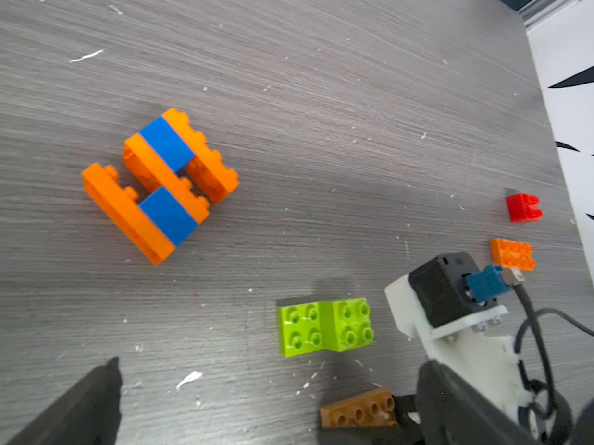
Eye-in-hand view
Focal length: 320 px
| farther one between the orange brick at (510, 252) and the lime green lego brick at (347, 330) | The orange brick. |
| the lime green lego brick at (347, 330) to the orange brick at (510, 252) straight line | 0.280 meters. |
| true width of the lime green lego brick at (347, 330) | 0.036 meters. |
